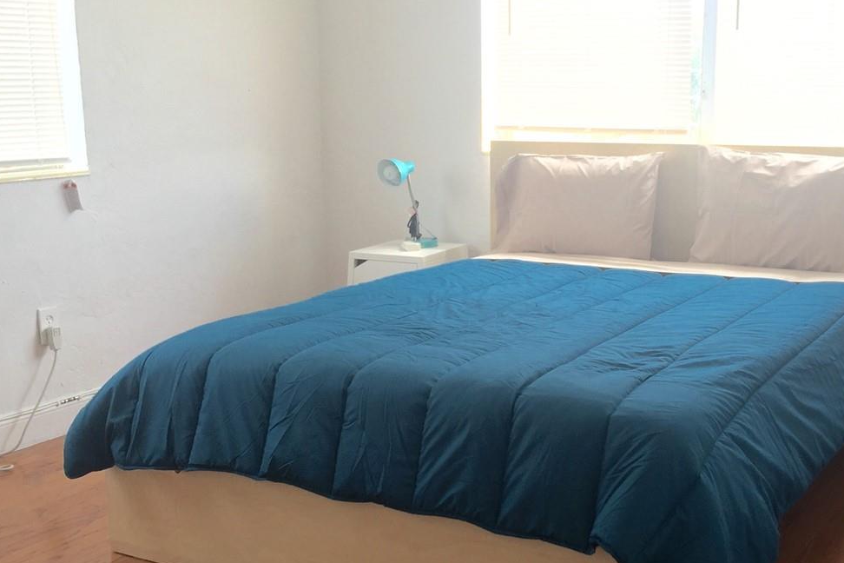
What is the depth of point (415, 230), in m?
4.882
